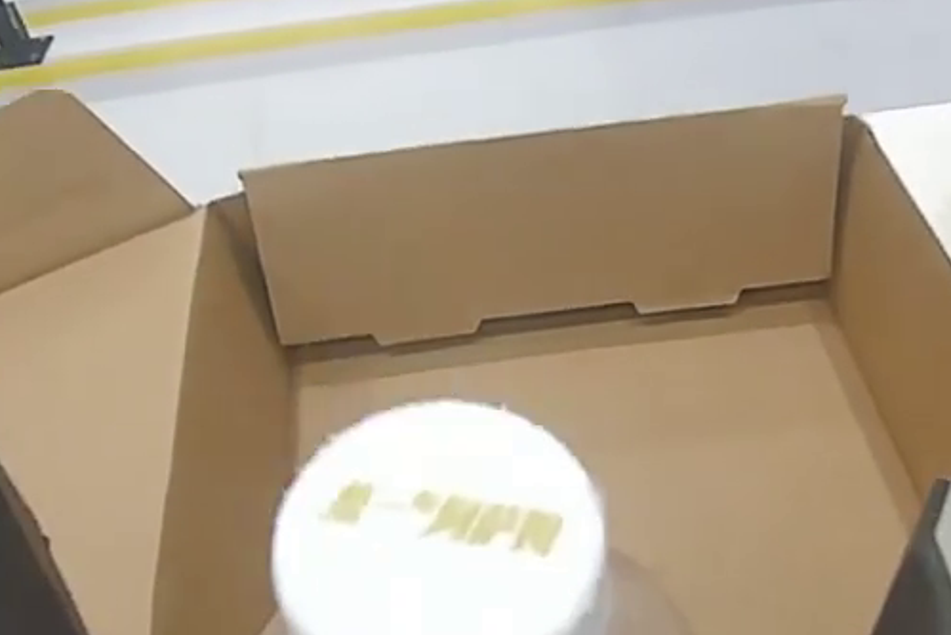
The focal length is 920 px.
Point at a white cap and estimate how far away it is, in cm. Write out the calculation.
Location: (445, 538)
Endpoints: (277, 596), (599, 596)
Size in the image = 599 − 277 = 322 px
True size ≈ 2.7 cm
Depth = focal length × true size ÷ size in the image = 920 × 2.7 ÷ 322 = 7.7 cm
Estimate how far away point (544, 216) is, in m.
0.311
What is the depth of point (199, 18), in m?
2.128
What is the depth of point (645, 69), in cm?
182.3
